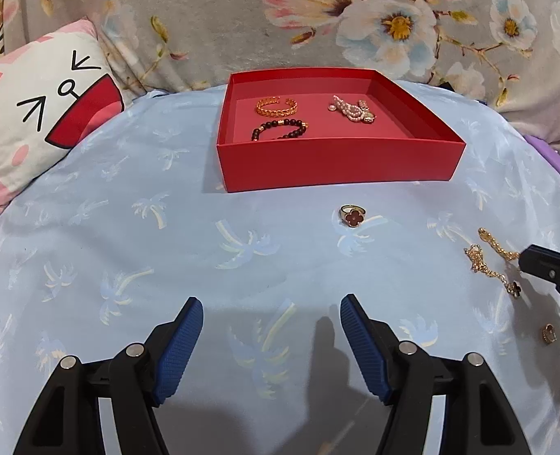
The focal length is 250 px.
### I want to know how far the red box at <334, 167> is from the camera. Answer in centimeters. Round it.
around 21 cm

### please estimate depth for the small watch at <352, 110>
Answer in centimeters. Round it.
around 31 cm

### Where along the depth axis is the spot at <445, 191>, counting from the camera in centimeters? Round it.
around 21 cm

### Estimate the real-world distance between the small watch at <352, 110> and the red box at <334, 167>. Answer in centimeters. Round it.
around 16 cm

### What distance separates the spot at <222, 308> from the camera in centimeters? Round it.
around 14 cm

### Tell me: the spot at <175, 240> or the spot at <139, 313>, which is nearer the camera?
the spot at <139, 313>

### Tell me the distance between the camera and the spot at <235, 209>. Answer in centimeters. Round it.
around 20 cm

